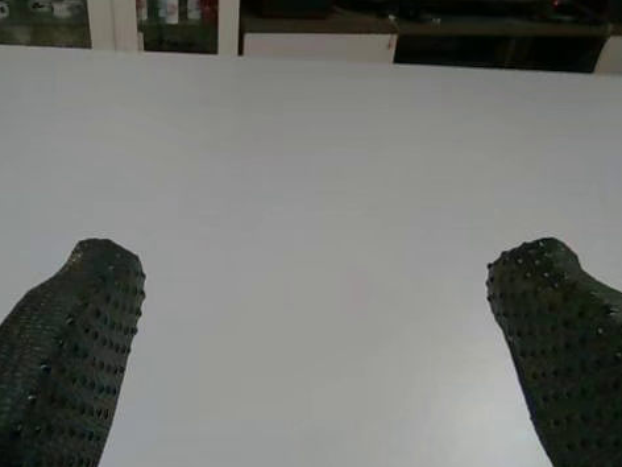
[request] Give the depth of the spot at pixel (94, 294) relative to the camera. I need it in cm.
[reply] approximately 7.7 centimeters
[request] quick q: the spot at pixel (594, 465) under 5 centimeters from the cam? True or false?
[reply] false
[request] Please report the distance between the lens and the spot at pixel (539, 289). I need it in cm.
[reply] approximately 9.0 centimeters
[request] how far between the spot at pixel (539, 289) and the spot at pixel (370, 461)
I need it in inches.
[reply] approximately 4.3 inches
